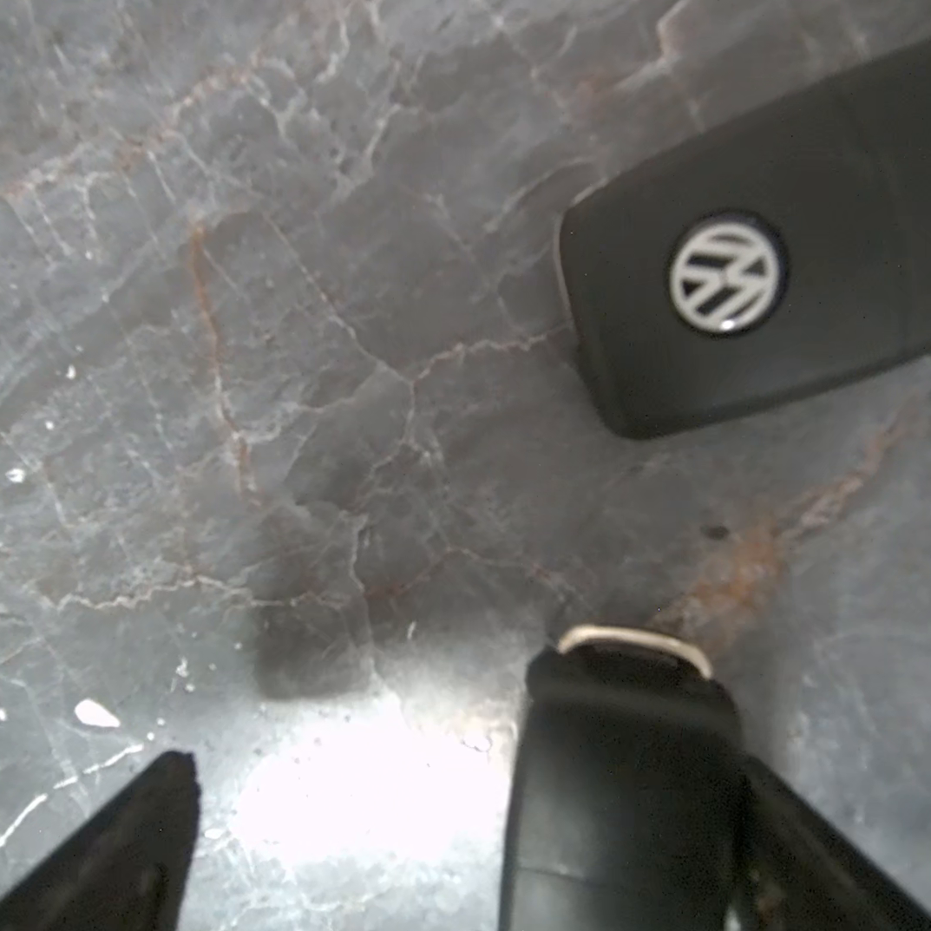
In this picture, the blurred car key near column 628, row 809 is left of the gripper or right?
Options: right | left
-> right
